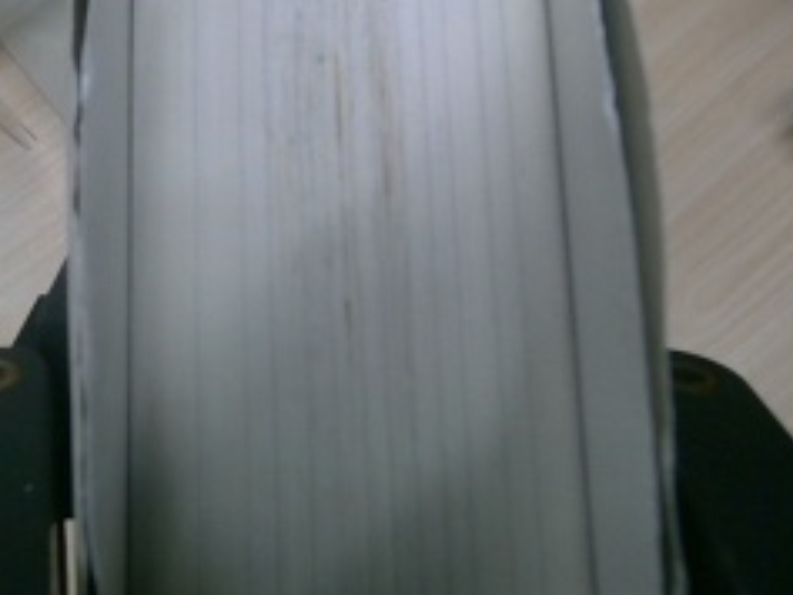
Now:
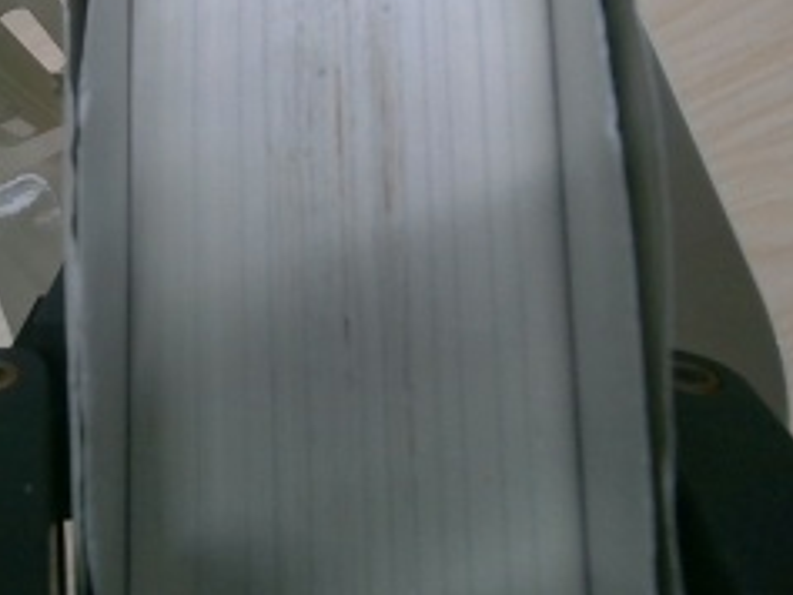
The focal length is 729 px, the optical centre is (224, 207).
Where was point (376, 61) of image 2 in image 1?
moved
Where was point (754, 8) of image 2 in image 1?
out of view
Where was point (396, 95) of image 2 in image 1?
moved
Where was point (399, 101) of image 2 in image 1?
moved
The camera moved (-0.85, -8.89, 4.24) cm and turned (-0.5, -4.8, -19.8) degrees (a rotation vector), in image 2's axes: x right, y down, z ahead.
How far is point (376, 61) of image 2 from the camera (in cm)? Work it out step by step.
In image 1: it moved, so can't triangulate
Depth ≈ 6.6 cm
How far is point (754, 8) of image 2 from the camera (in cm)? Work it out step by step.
In image 1: out of view, so can't triangulate
Depth ≈ 28.5 cm
